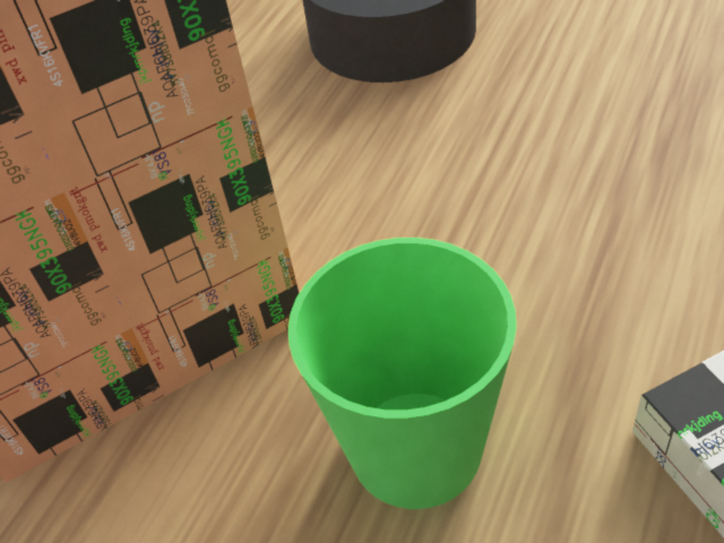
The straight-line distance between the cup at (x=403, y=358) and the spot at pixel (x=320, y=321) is 6 centimeters.
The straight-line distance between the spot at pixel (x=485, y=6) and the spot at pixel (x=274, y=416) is 35 centimeters.
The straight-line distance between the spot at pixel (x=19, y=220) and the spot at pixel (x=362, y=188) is 22 centimeters.
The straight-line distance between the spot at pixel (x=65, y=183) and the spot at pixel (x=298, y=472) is 16 centimeters.
